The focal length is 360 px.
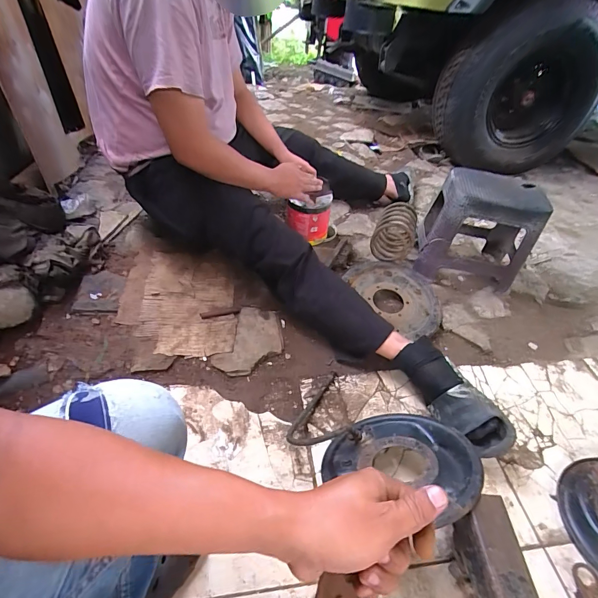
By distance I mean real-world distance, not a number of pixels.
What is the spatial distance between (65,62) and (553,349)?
1904mm

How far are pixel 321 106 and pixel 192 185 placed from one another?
5.797 feet

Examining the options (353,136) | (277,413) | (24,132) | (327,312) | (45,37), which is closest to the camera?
(277,413)

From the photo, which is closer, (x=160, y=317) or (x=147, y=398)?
(x=147, y=398)

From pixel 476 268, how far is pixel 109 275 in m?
1.13

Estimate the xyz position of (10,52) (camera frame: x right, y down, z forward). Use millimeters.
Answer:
(-797, -682, 1002)

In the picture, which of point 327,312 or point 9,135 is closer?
point 327,312

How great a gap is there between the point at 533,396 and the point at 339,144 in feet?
5.25

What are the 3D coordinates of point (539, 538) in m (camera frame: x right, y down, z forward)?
(0.449, 0.446, 0.675)

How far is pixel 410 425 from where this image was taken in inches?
29.75

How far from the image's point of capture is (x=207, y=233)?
3.535 feet

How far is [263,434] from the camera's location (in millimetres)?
775

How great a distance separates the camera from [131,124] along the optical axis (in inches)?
33.36

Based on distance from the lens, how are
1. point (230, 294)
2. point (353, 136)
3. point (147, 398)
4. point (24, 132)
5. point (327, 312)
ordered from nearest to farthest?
point (147, 398), point (327, 312), point (230, 294), point (24, 132), point (353, 136)

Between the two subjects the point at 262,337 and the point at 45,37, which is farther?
the point at 45,37

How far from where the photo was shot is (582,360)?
1003 mm

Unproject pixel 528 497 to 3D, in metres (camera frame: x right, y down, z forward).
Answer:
(0.461, 0.399, 0.730)

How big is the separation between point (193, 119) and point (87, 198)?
0.63 meters

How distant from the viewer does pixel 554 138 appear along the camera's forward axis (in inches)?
65.14

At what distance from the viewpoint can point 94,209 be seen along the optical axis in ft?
3.98

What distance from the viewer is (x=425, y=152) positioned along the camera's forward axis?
1932mm

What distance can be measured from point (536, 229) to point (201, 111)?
93.4cm

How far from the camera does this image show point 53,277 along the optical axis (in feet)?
2.92
